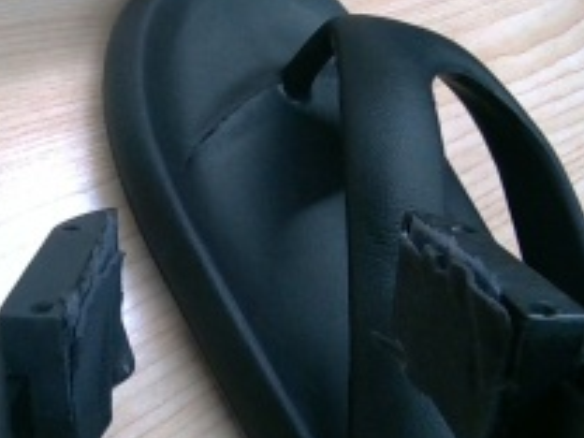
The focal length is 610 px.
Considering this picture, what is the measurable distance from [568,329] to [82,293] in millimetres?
60

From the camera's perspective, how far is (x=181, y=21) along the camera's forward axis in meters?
0.197

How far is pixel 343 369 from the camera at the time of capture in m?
0.165

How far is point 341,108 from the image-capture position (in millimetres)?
166

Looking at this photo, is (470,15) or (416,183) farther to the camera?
(470,15)

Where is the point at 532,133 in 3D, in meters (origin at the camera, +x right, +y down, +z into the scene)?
(0.068, -0.025, 0.190)

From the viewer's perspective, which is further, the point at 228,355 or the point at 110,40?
the point at 110,40

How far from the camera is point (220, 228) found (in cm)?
17.0

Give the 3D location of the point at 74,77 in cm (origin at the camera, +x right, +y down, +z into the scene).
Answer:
(-7.0, -4.6, 18.9)

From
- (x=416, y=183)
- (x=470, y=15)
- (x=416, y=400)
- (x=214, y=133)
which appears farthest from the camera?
(x=470, y=15)

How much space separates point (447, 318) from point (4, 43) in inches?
6.28

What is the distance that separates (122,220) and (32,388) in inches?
4.33

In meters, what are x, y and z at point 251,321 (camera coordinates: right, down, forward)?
(-0.011, 0.027, 0.157)

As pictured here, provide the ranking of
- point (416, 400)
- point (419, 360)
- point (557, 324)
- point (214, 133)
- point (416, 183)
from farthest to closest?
1. point (214, 133)
2. point (416, 183)
3. point (416, 400)
4. point (419, 360)
5. point (557, 324)

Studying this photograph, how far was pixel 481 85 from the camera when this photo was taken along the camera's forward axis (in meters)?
0.187

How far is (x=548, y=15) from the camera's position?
13.63 inches

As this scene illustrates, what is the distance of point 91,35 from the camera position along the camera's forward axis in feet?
0.654

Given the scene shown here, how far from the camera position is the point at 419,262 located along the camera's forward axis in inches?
3.93

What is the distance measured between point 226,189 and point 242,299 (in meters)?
0.037

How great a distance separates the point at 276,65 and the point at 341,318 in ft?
0.294

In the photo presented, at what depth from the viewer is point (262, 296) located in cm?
16.6

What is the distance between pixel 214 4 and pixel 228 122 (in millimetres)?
45

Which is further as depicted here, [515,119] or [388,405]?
[515,119]
